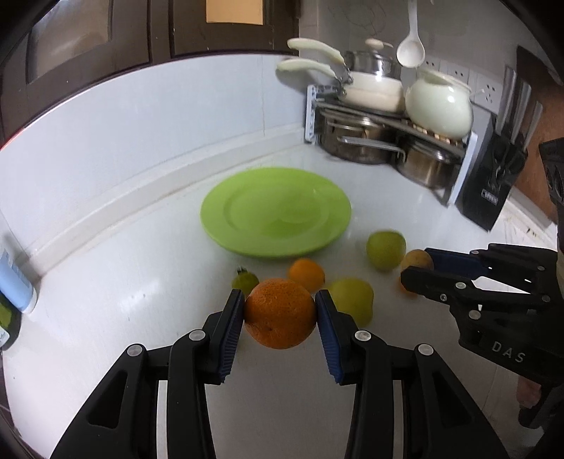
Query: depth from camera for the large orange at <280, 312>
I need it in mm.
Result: 101 mm
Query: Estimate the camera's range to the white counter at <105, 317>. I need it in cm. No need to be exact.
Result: 18 cm
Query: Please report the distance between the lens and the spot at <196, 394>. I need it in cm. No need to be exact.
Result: 5 cm
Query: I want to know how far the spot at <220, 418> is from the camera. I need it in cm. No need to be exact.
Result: 13 cm
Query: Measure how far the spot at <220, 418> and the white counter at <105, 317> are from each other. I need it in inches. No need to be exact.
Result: 7 in
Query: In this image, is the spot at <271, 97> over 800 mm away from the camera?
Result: no
